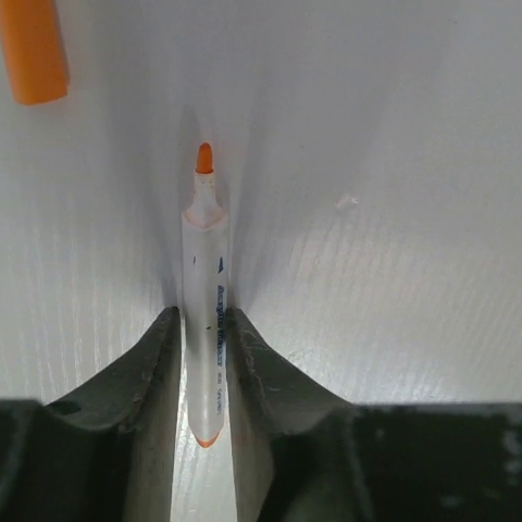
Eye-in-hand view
For the quickest grab of the orange cap at column 30, row 67, should the gripper parked at the left or right edge of the picture be used? left
If only the right half of the picture were kept, would the orange cap at column 30, row 67 be cropped out? yes
